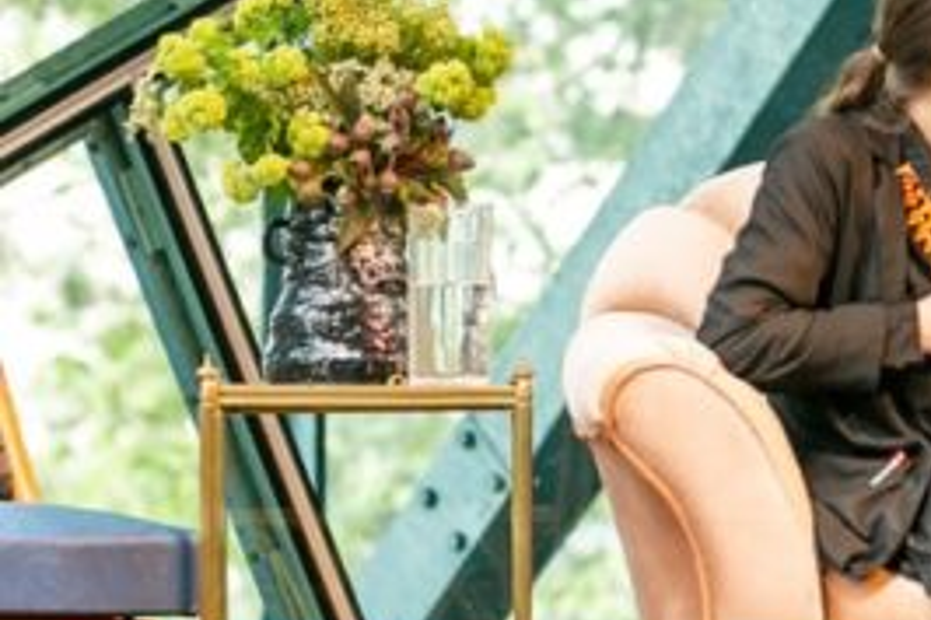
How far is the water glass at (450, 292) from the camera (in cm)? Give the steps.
Edge pixels: (450, 204), (450, 382)
Real size: about 21.7 cm
Apparent size = 382 - 204 = 178 px
Focal length: about 7110 px
Depth = focal length * real size / apparent size = 7110 * 21.7 / 178 = 866.8 cm
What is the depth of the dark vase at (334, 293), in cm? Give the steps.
Edge pixels: (326, 204), (326, 383)
Real size: about 21.5 cm
Apparent size = 383 - 204 = 179 px
Depth = focal length * real size / apparent size = 7110 * 21.5 / 179 = 854.0 cm
